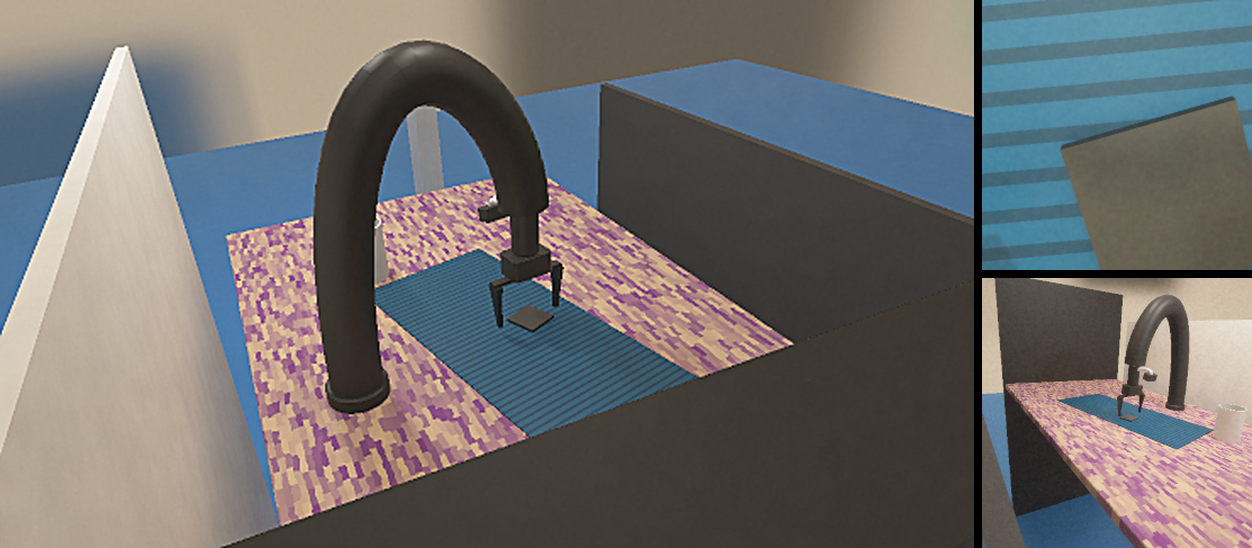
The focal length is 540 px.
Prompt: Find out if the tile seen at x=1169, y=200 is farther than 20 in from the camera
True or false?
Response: False

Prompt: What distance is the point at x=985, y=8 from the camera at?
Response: I'd estimate 6.1 in.

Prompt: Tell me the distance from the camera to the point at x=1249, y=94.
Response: It's about 6.4 in away.

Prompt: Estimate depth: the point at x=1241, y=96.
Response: Approximately 6.4 in.

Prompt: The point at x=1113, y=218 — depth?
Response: The depth is 6.6 in.

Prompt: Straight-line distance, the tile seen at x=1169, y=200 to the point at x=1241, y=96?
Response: Estimated: 1.5 in.

